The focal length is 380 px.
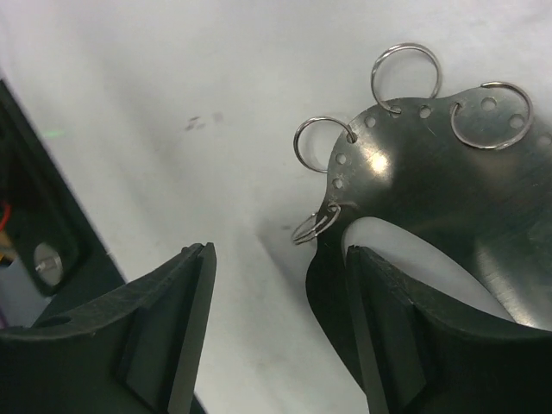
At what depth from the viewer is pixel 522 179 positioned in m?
0.116

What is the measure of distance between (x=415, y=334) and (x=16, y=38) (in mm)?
290

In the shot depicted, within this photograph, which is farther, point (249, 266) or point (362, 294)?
point (249, 266)

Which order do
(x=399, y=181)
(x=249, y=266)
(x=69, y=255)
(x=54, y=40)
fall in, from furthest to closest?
(x=69, y=255), (x=54, y=40), (x=249, y=266), (x=399, y=181)

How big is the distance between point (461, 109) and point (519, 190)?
3.2 centimetres

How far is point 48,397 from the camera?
0.053 m

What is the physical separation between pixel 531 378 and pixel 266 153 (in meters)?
0.131

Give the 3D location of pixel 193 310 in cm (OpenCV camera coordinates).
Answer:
(-2.6, 3.3, 12.1)

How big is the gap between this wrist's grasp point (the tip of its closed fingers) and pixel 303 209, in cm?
2.2

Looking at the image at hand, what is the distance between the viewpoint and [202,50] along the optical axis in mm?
170

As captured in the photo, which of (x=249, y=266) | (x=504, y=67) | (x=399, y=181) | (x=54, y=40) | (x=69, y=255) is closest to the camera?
(x=504, y=67)

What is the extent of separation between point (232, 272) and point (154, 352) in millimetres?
101

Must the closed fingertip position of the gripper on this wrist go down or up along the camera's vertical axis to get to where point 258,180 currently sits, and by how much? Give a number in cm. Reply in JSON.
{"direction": "up", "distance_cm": 3.0}

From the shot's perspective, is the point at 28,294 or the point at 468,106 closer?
the point at 468,106

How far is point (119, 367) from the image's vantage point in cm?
6.8

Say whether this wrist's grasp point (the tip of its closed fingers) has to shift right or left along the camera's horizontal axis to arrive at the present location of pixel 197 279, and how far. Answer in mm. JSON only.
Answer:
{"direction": "left", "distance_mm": 28}

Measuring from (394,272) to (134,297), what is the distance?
0.236 feet

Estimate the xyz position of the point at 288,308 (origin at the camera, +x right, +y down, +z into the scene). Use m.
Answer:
(0.006, 0.047, 0.173)

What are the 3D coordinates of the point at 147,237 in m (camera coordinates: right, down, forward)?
(-0.073, 0.017, 0.215)

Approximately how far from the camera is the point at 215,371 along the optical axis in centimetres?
20.8

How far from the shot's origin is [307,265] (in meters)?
0.163

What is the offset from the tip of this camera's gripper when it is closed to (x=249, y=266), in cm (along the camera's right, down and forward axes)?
(-1.4, 1.0, 3.1)

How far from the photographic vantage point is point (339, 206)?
150mm

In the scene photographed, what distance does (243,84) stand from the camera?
0.162 meters

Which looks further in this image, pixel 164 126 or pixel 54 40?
pixel 54 40

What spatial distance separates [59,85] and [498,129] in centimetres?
23.8

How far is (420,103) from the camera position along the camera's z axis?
0.417ft
